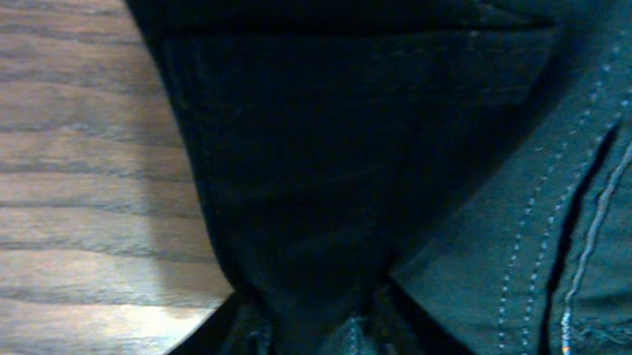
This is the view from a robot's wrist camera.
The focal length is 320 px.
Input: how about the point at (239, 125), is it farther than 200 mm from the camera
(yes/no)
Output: no
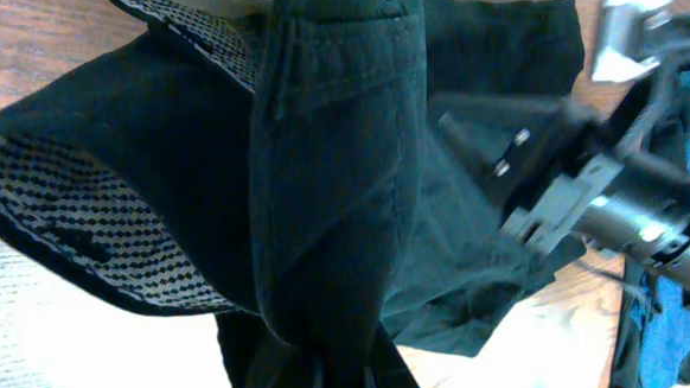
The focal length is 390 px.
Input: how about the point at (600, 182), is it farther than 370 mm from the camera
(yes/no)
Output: no
